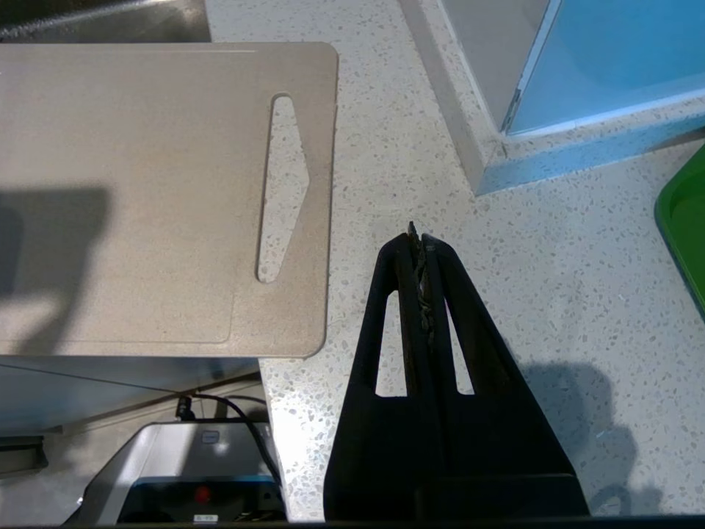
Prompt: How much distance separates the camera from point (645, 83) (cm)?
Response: About 27.7 centimeters.

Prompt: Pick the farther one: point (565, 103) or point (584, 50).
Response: That's point (565, 103).

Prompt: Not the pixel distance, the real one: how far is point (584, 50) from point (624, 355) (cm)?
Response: I'd say 18.5 centimeters.

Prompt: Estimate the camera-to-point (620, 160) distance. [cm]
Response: Around 34.2 centimeters.

